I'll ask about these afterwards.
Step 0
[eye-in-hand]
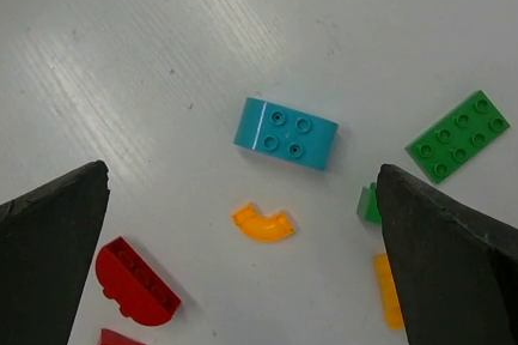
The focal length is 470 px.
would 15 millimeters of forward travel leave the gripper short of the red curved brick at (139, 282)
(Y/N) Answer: Y
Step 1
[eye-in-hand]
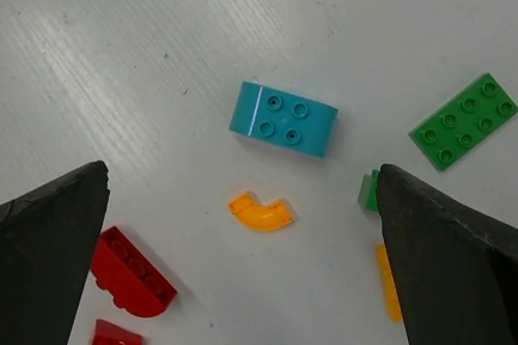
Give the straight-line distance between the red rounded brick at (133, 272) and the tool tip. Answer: 182 millimeters
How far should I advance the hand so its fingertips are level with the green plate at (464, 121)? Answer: 109 millimeters
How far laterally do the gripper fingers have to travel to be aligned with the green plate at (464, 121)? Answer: right 137 millimeters
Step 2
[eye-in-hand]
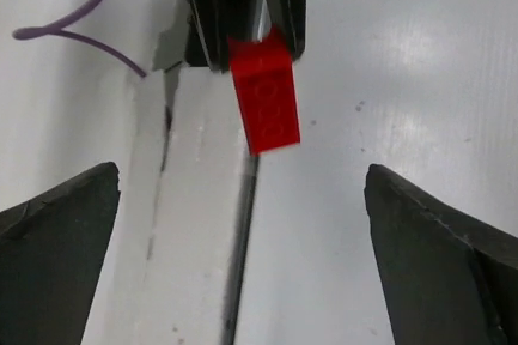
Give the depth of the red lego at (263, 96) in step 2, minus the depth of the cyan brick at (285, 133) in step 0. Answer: -164 millimeters
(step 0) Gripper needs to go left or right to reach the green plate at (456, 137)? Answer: right
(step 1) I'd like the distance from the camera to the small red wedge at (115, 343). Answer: 306 millimeters
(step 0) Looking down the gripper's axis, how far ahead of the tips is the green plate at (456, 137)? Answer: 110 millimeters
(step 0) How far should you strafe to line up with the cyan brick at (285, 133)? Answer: right 22 millimeters
